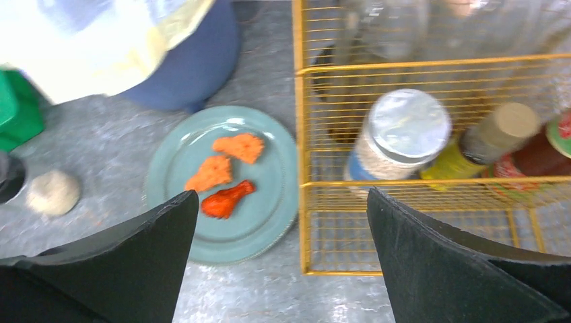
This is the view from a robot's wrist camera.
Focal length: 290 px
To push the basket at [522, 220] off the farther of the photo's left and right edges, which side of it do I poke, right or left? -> right
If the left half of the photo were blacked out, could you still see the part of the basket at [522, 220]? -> yes
